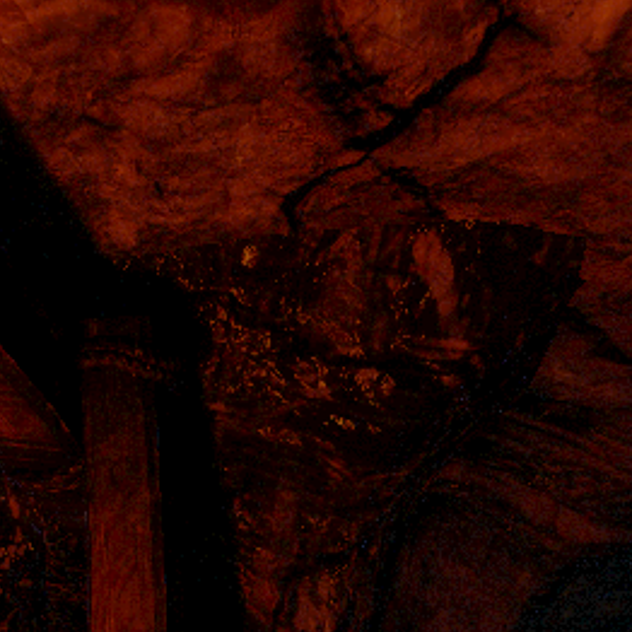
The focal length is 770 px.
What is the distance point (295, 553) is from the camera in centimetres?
209

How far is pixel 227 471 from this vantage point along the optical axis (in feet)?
6.67

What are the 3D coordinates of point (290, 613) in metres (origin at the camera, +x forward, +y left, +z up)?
(2.11, 0.07, -0.87)

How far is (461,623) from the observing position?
2.68 m

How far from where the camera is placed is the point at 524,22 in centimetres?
140

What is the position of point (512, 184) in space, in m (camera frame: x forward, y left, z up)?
(1.67, -0.39, 0.24)

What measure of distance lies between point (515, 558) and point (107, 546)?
1602mm

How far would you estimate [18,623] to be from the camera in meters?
2.07

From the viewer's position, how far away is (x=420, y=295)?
177 centimetres

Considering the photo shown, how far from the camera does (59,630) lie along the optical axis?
204 cm

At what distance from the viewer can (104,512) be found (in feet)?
5.07

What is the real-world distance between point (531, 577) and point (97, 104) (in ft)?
6.79

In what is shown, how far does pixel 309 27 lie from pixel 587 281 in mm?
913

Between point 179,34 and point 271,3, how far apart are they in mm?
149

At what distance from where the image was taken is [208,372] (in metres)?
1.91

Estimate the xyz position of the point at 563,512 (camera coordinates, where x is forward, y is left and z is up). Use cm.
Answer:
(249, -80, -66)
